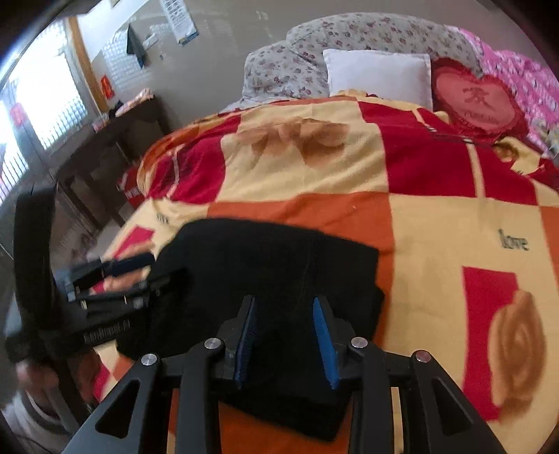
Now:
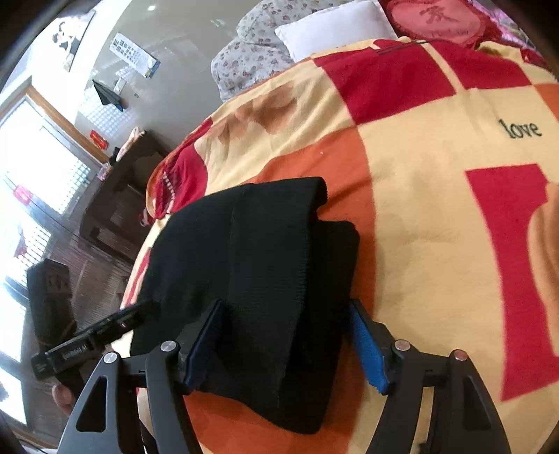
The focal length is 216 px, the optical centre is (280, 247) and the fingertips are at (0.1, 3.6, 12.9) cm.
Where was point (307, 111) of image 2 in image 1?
[350, 161]
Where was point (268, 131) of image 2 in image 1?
[305, 162]
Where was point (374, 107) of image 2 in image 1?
[409, 183]
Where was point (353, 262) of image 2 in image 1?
[376, 318]
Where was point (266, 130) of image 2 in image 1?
[304, 159]
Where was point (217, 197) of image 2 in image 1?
[280, 229]
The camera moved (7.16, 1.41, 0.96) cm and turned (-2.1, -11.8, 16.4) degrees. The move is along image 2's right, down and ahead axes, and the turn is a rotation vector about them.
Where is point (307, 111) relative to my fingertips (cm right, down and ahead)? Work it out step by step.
Match in image 1: (350, 161)
Lens distortion: large, but it has little effect on this depth
With the camera's turn undone = (350, 161) rotated by (2.1, 11.8, -16.4) degrees = (372, 119)
Parallax in x = 372 − 307 = 65 px
Pixels from centre = 372 − 280 = 92 px
Depth = (focal length × move right − pixels from centre × move ahead) / parallax = (216 × 7.16 − 92 × 0.96) / 65 = (1546.56 − 88.32) / 65 = 1458.24 / 65 = 22.4 cm
Right of the camera ≈ 3.2 cm
Down from the camera ≈ -16.6 cm
Offset = (right, down, depth) − fingertips = (3.2, -16.6, 22.4) − (0.1, 3.6, 12.9) = (3.1, -20.2, 9.5) cm
Between the fingers? no
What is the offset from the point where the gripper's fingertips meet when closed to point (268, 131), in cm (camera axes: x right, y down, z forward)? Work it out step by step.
Match in image 1: (305, 162)
Lens distortion: large, but it has little effect on this depth
With the camera's turn undone = (305, 162) rotated by (2.1, 11.8, -16.4) degrees = (324, 139)
Parallax in x = 324 − 268 = 56 px
Pixels from centre = 324 − 280 = 44 px
Depth = (focal length × move right − pixels from centre × move ahead) / parallax = (216 × 7.16 − 44 × 0.96) / 56 = (1546.56 − 42.24) / 56 = 1504.32 / 56 = 26.9 cm
Right of the camera ≈ -1.7 cm
Down from the camera ≈ -16.1 cm
Offset = (right, down, depth) − fingertips = (-1.7, -16.1, 26.9) − (0.1, 3.6, 12.9) = (-1.8, -19.7, 14.0) cm
Between the fingers? no
